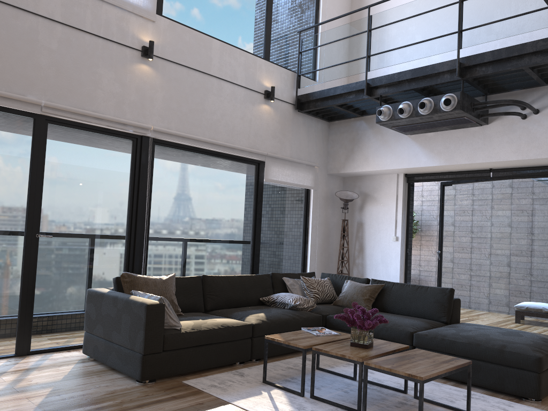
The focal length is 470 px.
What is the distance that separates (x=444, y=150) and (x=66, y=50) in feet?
13.6

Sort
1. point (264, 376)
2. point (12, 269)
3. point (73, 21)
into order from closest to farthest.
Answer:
point (264, 376), point (12, 269), point (73, 21)

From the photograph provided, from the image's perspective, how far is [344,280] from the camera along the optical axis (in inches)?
219

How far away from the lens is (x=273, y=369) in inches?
155

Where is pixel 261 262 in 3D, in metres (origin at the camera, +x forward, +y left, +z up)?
(6.00, 0.15, -0.63)

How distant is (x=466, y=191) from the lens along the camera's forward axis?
21.4 ft

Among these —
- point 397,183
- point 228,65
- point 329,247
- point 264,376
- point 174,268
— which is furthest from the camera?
point 329,247

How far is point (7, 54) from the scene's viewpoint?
385cm

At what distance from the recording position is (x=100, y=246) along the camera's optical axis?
449cm

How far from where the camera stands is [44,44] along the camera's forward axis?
13.3 ft

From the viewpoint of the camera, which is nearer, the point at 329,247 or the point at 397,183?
the point at 397,183

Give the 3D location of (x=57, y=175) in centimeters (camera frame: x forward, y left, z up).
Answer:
(421, 192, 33)

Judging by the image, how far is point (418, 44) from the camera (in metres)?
5.10

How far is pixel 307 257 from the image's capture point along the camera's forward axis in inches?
258

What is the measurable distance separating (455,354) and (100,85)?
3900 mm

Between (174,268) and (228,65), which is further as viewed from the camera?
(228,65)

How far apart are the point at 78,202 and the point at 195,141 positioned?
1.41 m

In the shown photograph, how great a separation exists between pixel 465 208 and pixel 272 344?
3.69 meters

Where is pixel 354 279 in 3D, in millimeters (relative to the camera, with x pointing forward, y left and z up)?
(5489, -932, -773)

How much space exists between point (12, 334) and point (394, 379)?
3.16 m

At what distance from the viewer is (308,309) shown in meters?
4.95

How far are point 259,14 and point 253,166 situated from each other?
6.24ft

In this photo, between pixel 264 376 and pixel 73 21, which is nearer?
pixel 264 376
